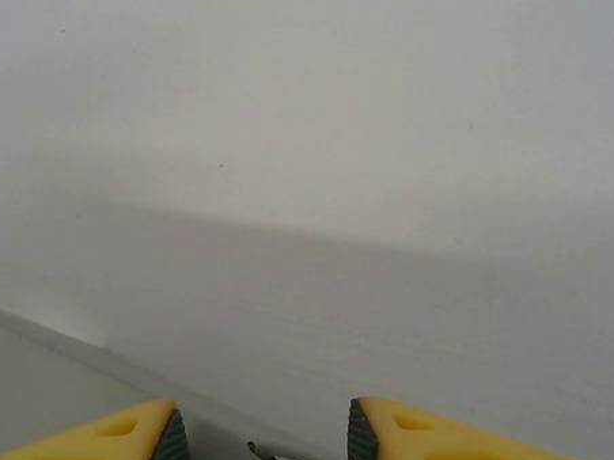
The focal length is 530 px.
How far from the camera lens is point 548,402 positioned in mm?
168

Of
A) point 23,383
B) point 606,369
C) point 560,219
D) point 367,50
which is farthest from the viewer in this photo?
point 367,50

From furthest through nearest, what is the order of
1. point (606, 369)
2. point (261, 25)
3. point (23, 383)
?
point (261, 25) > point (606, 369) > point (23, 383)

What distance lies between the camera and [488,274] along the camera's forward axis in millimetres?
190

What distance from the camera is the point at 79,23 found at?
0.370 metres

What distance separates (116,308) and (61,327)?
3.5cm

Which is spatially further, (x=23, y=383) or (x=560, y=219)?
(x=560, y=219)

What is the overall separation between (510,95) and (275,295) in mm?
122

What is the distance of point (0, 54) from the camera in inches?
15.84

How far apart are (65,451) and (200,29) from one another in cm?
28.5

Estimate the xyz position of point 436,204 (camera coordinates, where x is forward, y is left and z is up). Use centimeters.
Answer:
(20.8, -4.9, 1.0)

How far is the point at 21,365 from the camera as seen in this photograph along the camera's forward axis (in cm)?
11.8

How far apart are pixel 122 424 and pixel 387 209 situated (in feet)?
0.502

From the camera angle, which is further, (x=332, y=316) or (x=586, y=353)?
(x=332, y=316)

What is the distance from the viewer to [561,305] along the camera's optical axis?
0.177 meters

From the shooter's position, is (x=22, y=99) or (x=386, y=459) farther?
(x=22, y=99)

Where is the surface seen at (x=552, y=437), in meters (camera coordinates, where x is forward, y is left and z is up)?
(0.164, -0.073, -0.062)

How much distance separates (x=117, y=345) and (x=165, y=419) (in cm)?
17.4

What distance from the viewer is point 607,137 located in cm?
19.3

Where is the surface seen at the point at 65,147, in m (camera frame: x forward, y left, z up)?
(0.318, 0.150, 0.052)

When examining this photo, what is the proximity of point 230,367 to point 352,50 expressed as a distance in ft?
0.514

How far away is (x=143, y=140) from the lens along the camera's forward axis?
0.291 meters

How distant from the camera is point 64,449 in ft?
0.231
